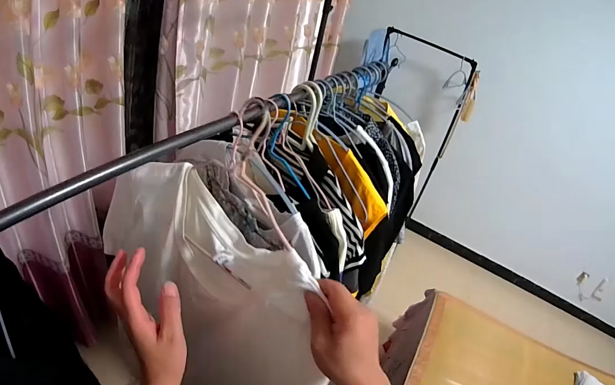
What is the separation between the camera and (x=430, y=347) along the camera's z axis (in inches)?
43.16

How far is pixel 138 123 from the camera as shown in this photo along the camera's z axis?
111.4cm

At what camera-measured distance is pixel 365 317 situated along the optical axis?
0.326m

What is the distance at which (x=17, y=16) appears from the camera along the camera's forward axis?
0.445m

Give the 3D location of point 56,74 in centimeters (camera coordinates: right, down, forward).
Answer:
(-59.9, -27.9, 64.7)

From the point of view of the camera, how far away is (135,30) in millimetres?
960

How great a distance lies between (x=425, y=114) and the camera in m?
1.987

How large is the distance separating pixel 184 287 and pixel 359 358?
11.11 inches

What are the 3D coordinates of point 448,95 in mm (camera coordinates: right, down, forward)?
(811, -536, 1821)

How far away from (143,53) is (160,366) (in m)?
1.004

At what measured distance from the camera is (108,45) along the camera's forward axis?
2.374ft

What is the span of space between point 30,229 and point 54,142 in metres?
0.285

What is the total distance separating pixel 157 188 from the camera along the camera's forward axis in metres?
0.437

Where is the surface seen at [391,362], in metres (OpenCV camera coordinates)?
(0.320, 0.631, 1.172)

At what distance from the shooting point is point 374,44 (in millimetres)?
1867

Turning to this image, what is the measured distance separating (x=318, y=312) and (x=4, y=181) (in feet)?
2.841
